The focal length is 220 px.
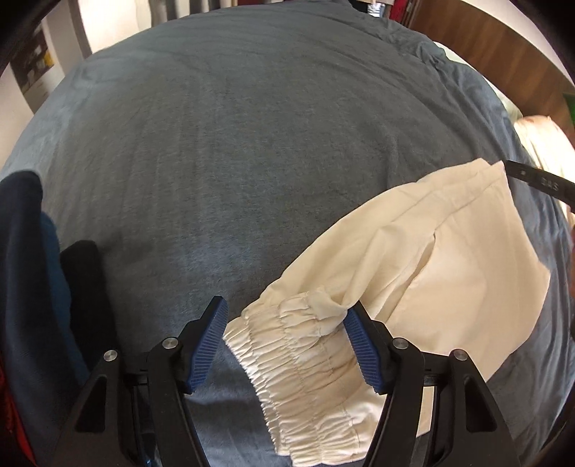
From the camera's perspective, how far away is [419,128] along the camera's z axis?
23.4 cm

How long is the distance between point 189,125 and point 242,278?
17.7cm

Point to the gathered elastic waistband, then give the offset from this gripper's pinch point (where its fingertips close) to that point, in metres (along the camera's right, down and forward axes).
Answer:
[298, 345], offset (0.008, 0.021, -0.018)

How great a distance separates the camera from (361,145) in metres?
0.20

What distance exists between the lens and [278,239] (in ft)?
0.53

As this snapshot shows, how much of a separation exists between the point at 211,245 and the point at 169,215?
0.156 feet

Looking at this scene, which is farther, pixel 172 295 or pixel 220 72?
pixel 220 72

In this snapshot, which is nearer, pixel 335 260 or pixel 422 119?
pixel 335 260

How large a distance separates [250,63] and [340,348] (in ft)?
1.28

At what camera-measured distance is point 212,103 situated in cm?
21.6

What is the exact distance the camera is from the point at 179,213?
16.2cm

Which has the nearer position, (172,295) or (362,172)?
(172,295)

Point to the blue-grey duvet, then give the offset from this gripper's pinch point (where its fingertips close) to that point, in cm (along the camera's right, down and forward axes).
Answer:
[234,143], offset (-4.7, -13.1, 6.1)

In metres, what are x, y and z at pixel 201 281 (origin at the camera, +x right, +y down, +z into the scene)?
(-0.057, 0.026, 0.145)

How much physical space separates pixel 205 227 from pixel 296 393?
12.9cm

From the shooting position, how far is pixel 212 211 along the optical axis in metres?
0.17

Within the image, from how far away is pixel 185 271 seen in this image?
5.78 inches

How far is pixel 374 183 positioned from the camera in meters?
0.19

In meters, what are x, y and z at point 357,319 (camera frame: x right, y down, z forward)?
(0.035, 0.035, 0.096)
